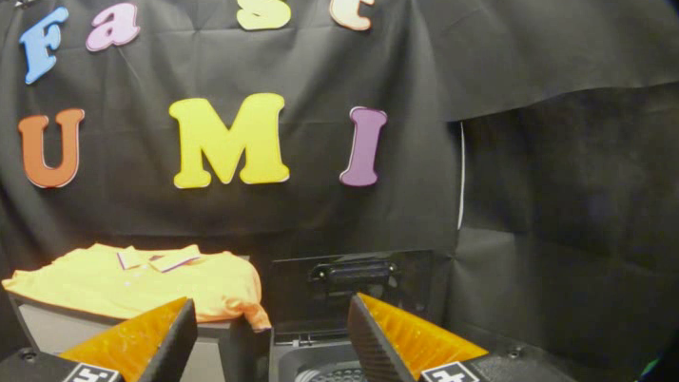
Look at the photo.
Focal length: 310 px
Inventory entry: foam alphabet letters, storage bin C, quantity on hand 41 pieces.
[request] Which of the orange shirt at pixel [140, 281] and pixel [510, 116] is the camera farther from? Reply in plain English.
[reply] Pixel [510, 116] is further.
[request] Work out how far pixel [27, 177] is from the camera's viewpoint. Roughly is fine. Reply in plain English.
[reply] 64 centimetres from the camera.
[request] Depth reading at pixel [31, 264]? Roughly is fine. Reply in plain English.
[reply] About 66 centimetres.
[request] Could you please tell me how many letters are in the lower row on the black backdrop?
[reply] Three letters.
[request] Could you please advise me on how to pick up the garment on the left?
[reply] Please pinch a loose fold of the fabric gently and lift it slowly so that it doesn't snag or stretch.
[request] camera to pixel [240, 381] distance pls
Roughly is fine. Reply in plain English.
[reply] Depth: 38 centimetres.
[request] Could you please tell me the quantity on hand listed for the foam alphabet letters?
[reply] The entry lists 41 pieces on hand.
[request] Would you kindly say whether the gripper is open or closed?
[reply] The gripper is open, with a clear gap between its two fingers.
